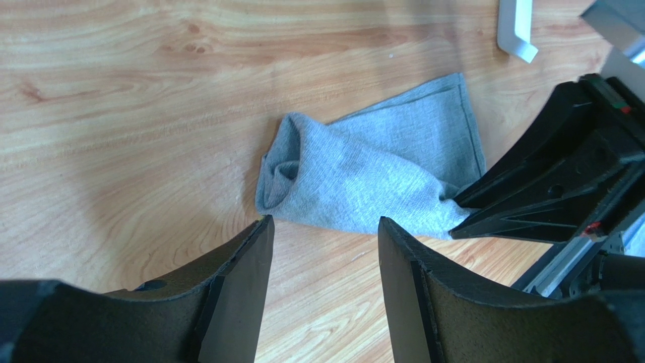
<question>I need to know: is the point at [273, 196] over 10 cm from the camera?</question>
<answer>Yes.</answer>
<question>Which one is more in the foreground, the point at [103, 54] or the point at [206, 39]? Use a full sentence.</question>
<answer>Of the point at [206, 39] and the point at [103, 54], the one nearer the lens is the point at [103, 54].</answer>
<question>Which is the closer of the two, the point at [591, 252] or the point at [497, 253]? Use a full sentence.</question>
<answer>Of the point at [591, 252] and the point at [497, 253], the camera is closer to the point at [497, 253].</answer>
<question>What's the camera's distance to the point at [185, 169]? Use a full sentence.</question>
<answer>The range from the camera to the point at [185, 169] is 17.0 cm.</answer>
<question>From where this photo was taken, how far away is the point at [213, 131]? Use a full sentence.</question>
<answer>The picture puts the point at [213, 131] at a depth of 17.8 cm.</answer>
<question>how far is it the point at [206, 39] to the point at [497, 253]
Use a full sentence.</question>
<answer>The actual distance between the point at [206, 39] and the point at [497, 253] is close to 32.1 cm.</answer>
